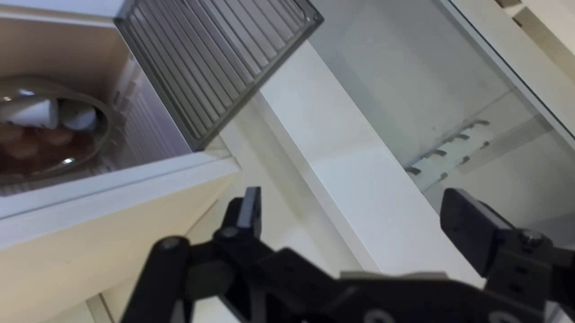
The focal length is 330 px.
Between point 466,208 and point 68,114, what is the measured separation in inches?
22.06

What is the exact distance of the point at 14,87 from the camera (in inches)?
17.12

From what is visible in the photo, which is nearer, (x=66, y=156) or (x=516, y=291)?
(x=516, y=291)

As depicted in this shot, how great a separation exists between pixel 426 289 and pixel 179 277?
69mm

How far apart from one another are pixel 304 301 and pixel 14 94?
0.522 metres

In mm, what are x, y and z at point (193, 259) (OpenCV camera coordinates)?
(-30, 32, 106)

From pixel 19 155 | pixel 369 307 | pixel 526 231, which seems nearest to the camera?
pixel 369 307

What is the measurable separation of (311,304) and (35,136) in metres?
0.562

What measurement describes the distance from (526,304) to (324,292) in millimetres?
48

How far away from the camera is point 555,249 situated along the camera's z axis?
0.116 m

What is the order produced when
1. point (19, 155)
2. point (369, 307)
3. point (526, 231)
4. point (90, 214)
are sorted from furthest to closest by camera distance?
point (19, 155) > point (90, 214) > point (526, 231) > point (369, 307)

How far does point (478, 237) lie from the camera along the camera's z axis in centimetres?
13.2

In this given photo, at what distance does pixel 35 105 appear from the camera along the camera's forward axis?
0.450 m

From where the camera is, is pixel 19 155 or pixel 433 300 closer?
pixel 433 300

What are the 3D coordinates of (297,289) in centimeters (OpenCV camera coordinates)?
(0.3, 3.2, 8.3)

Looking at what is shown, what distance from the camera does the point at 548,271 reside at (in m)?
0.092

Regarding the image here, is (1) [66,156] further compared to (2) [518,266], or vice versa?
(1) [66,156]

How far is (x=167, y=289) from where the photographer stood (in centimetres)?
8.7

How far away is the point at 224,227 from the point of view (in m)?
0.122

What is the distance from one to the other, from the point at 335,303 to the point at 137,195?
0.856 feet

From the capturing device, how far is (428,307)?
8.6 cm

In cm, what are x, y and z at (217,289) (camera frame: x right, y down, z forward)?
(-2.4, 4.4, 11.4)

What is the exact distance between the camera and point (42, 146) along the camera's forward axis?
0.504 metres
